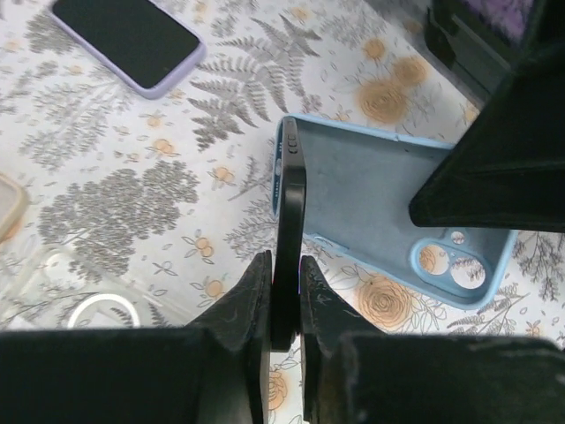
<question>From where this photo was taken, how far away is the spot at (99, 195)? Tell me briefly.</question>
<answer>Roughly 31.6 cm from the viewpoint.</answer>
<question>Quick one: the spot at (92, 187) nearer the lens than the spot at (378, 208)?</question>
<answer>Nope</answer>
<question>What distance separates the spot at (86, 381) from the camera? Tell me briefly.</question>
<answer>3.2 cm, roughly.</answer>
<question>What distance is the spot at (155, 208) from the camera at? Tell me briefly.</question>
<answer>Roughly 31.1 cm.</answer>
